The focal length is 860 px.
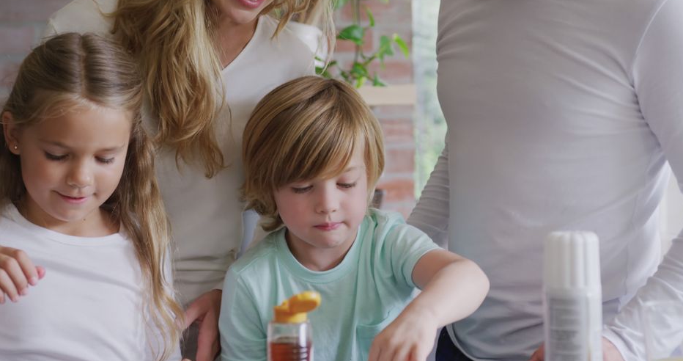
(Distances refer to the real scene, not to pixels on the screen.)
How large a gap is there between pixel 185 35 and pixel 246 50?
13cm

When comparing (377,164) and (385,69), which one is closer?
(377,164)

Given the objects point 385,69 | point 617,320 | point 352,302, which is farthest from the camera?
point 385,69

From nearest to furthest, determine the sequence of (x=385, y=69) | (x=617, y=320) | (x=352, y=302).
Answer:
(x=617, y=320) → (x=352, y=302) → (x=385, y=69)

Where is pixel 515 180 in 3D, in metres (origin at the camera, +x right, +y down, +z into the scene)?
(0.26, 0.00, 1.31)

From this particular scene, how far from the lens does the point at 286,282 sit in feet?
4.40

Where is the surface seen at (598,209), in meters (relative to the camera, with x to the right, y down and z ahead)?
(0.38, 0.04, 1.27)

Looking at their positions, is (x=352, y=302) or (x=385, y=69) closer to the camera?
(x=352, y=302)

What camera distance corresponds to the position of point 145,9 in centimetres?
147

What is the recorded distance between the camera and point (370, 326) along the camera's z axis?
1323 millimetres

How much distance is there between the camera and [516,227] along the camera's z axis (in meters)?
1.32

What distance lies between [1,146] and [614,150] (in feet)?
3.11

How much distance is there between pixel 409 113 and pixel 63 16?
172 centimetres

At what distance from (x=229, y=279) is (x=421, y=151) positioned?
2.22 meters

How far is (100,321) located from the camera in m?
1.34

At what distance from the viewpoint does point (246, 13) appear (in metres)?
1.42

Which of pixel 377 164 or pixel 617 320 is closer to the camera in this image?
pixel 617 320

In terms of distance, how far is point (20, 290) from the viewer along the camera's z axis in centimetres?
103

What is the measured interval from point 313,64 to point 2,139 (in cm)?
55

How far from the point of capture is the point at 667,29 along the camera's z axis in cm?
113

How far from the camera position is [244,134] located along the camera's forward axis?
1.39 m

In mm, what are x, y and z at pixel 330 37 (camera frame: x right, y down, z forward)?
(-23, -290, 1747)

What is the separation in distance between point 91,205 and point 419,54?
90.1 inches
